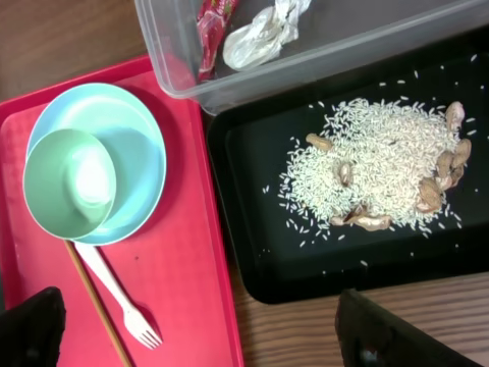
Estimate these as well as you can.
Give me the side offset to the black tray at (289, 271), measured from the fingertips.
right 90 millimetres

Which way to the thin wooden chopstick from the tool tip, left or right?
left

Looking at the wrist camera feed, what's the up/down separation between the thin wooden chopstick and the gripper's pointing line?
down 232 millimetres

